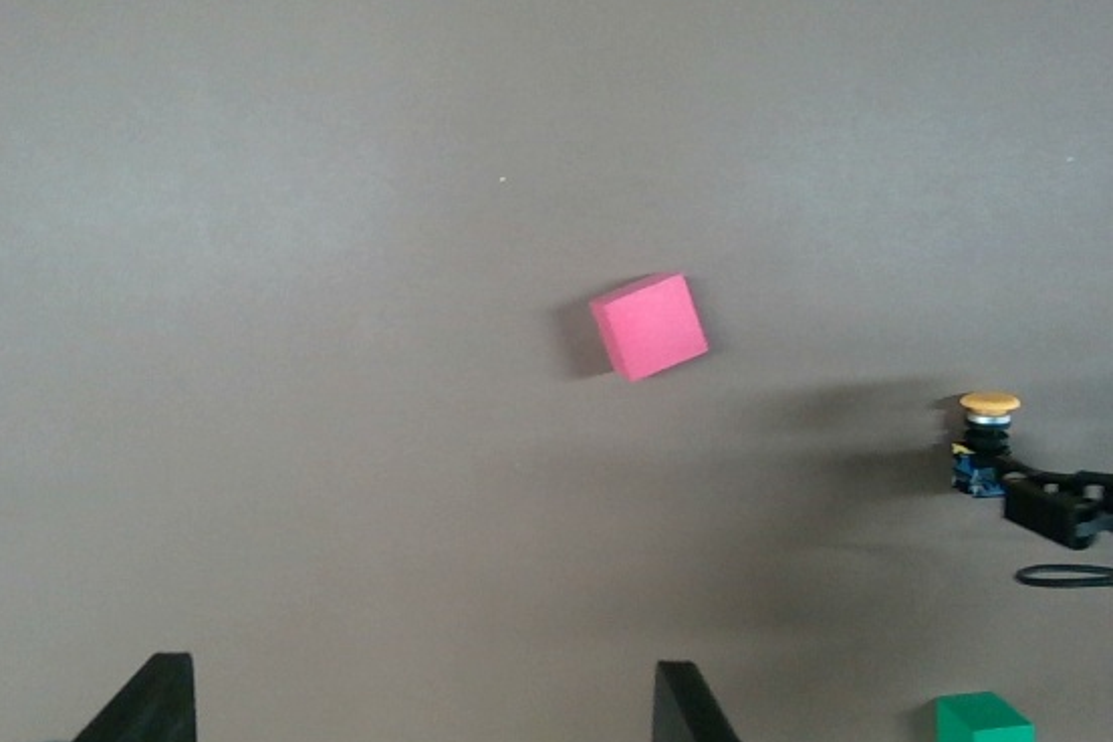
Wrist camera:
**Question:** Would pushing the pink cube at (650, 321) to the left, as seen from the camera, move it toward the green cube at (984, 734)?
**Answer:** no

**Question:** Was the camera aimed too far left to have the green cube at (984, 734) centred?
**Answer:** yes

